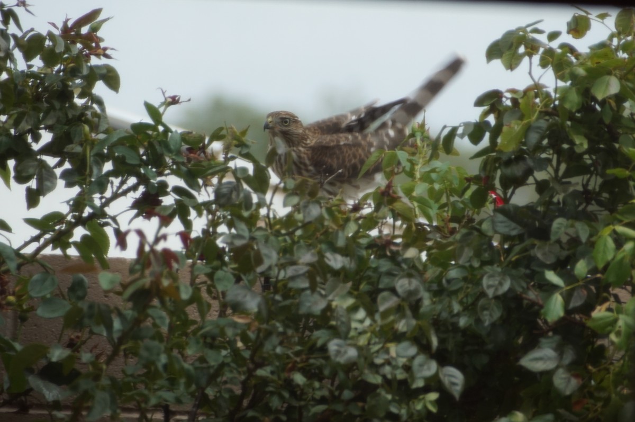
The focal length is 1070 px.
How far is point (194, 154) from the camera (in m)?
0.935
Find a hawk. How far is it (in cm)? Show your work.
Pixel: (346, 137)
Opposite edges: (272, 168), (462, 63)
Size in the image = sqrt((462 - 272)^2 + (168 - 63)^2) = 217 px
Actual size ≈ 31.0 cm
Distance = focal length * actual size / size in the image = 1070 * 31.0 / 217 = 152.9 cm
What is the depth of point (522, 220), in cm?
89.5
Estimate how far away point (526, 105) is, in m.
0.897
